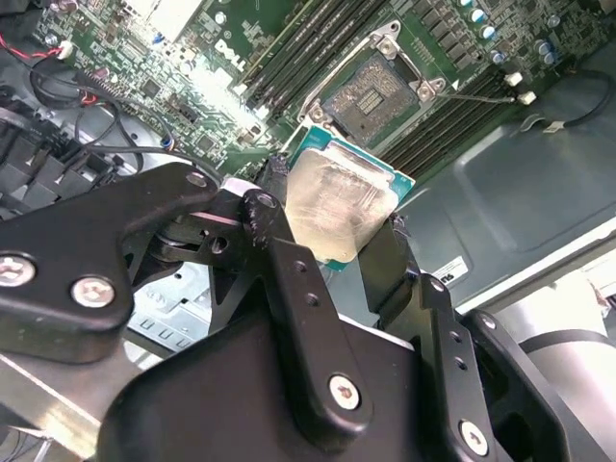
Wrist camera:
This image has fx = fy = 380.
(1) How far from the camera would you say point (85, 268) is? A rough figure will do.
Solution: Somewhere near 63 mm.
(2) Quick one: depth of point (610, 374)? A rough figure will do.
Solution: 323 mm, roughly.
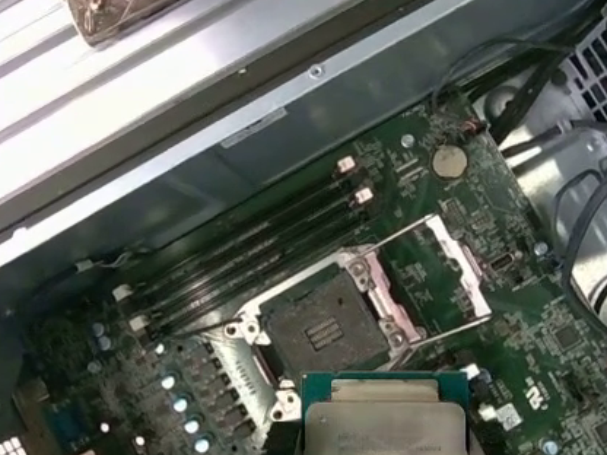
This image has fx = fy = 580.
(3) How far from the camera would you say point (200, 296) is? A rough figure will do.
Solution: Somewhere near 346 mm.
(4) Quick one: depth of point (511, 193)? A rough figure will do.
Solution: 333 mm, roughly.
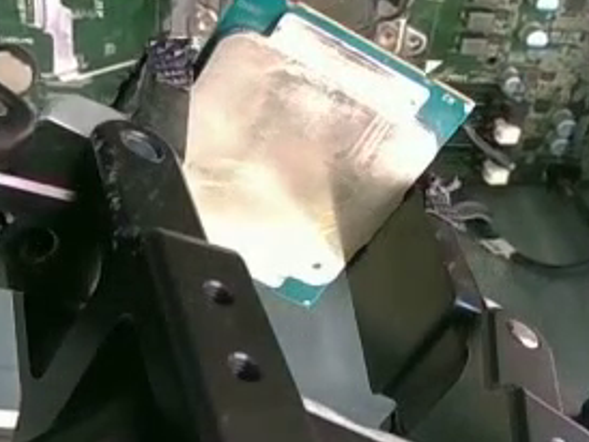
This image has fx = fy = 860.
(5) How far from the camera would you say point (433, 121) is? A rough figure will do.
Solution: Somewhere near 143 mm.
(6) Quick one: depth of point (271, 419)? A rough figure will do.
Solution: 74 mm, roughly.
